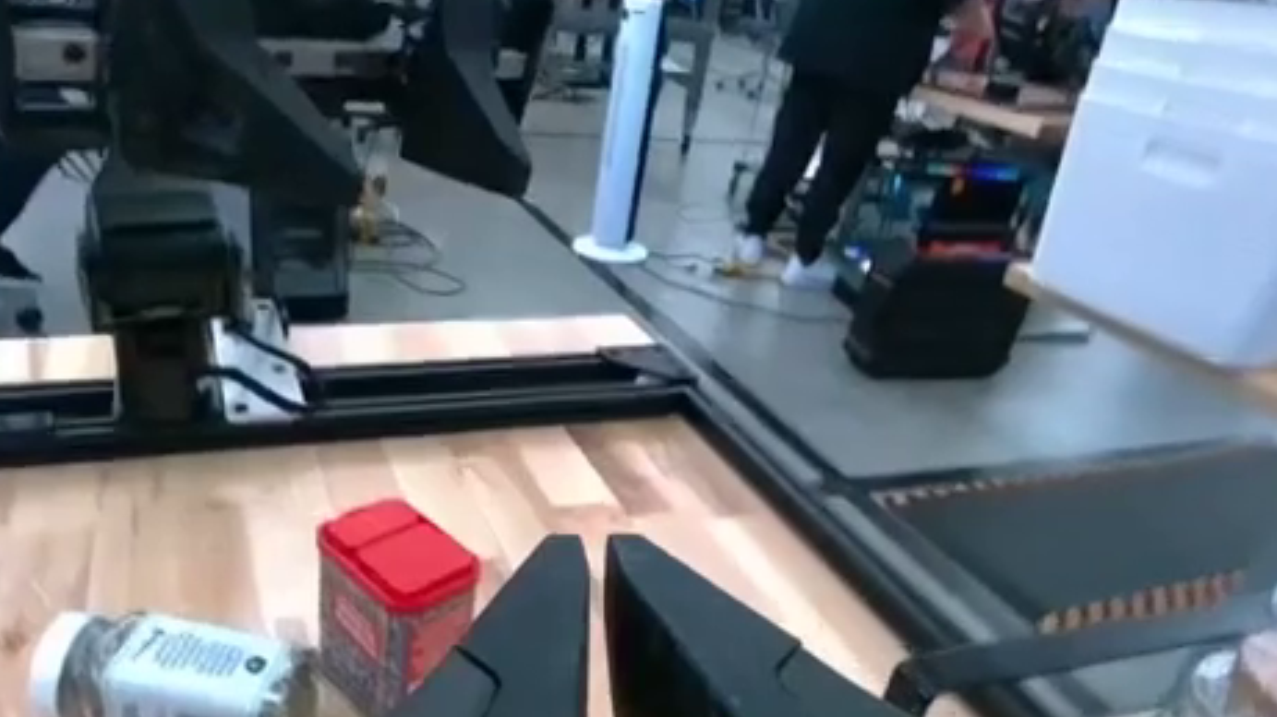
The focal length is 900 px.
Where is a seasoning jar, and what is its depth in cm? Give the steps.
Pixel: (170, 685)
Edges: (30, 670), (314, 702)
Span in pixels = √((314 − 30)² + (702 − 670)²) = 286 px
Physical span ≈ 11.2 cm
Depth = focal length × physical span / span in pixels = 900 × 11.2 / 286 = 35.2 cm
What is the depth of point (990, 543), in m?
1.99
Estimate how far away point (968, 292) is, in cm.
266.9
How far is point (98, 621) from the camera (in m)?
0.37
